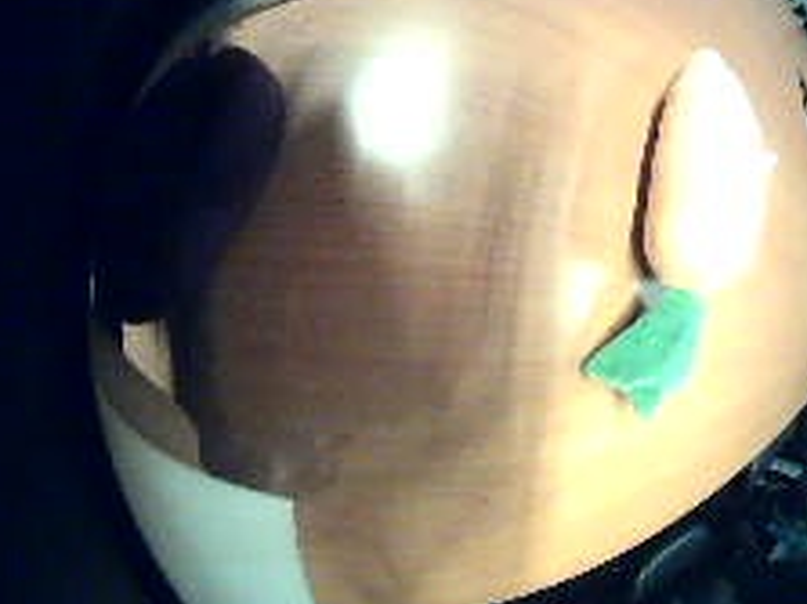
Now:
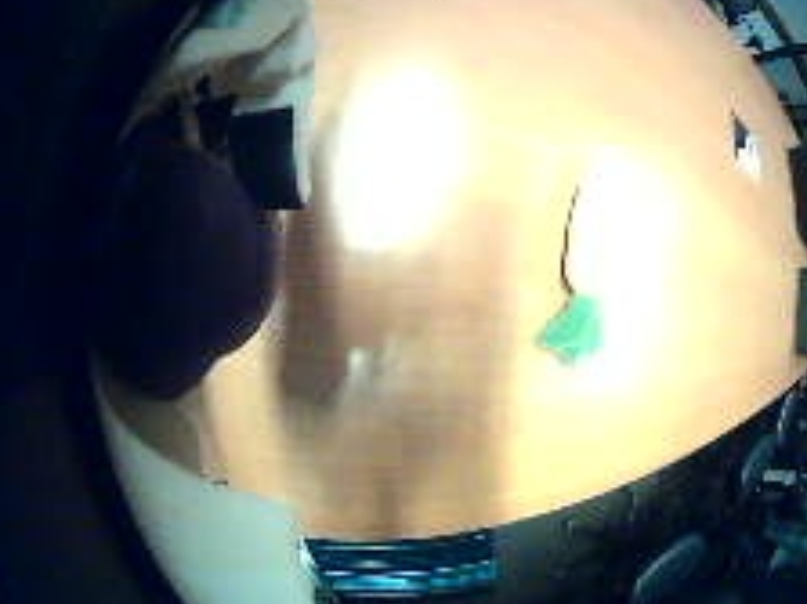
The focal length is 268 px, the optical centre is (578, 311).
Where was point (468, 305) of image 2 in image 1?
[457, 304]
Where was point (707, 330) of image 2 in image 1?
[777, 330]
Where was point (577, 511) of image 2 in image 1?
hidden
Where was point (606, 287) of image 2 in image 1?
[691, 271]
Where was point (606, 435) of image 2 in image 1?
[661, 478]
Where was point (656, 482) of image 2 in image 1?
hidden
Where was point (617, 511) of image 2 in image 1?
hidden
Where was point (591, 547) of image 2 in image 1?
hidden
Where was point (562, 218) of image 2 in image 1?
[636, 148]
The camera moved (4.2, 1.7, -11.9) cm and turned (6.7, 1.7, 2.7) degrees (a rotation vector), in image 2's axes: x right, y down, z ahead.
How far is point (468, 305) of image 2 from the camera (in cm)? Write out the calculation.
Same point in image 1: (457, 304)
Lens distortion: small
Without the rotation = (457, 304) rotated by (-6.7, -1.7, -2.7) degrees = (447, 342)
Disparity in y = 342 - 305 = 37 px
Pixels from centre = 342 - 311 = 31 px
Depth = (focal length · move down - pixels from centre · move ahead) / disparity = (268 · 1.7 - 31 · (-11.9)) / 37 = (455.6 - (-368.9)) / 37 = 824.5 / 37 = 22.3 cm
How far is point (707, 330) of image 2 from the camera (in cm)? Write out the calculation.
Same point in image 1: (777, 330)
Lens distortion: too large to triangulate
Depth by eye ≈ 43.9 cm
